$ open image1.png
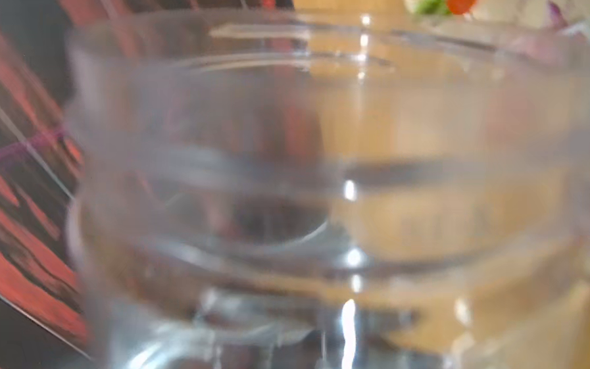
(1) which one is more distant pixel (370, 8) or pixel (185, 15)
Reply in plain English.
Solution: Pixel (185, 15) lies farther out.
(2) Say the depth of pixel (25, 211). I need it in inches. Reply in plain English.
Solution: Roughly 16.7 in.
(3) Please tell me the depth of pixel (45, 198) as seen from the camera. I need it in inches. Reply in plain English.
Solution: That's 16.7 in.
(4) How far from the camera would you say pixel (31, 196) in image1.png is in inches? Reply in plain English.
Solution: That's 16.4 in.
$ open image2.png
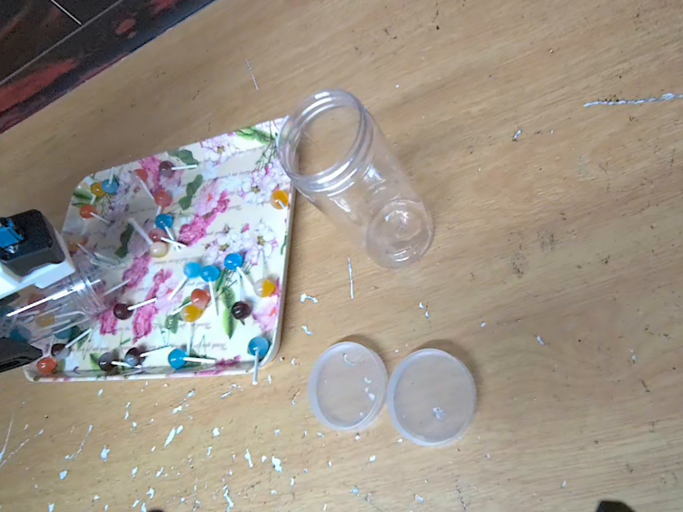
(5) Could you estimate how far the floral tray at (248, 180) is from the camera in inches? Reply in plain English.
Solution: Depth: 16.2 in.
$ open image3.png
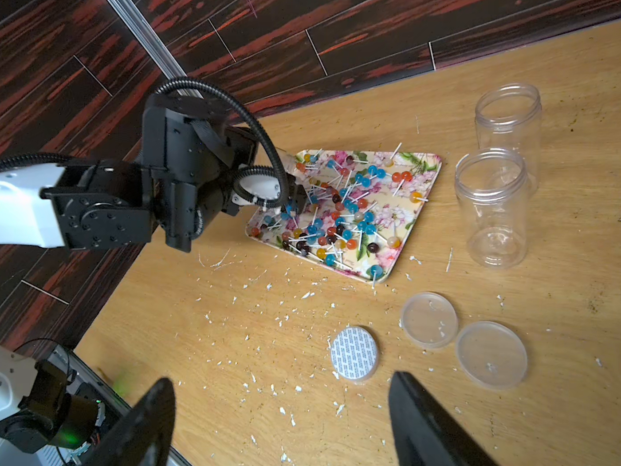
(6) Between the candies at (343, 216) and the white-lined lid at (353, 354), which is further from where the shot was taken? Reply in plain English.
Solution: Farther: the candies
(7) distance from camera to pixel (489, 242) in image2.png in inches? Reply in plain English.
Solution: Approximately 11.3 in.
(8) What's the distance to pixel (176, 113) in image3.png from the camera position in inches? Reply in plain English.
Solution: Roughly 9.5 in from the viewpoint.
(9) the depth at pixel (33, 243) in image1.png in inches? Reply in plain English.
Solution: It's 17.6 in away.
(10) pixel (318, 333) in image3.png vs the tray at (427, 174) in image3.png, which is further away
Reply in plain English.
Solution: The tray at (427, 174) in image3.png is the farther one.
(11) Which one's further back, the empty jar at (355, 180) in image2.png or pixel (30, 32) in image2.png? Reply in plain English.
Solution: Pixel (30, 32) in image2.png sits farther back.
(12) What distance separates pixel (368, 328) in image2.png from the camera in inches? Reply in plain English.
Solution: Somewhere near 12.0 in.
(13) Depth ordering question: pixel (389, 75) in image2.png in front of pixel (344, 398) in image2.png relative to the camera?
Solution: no
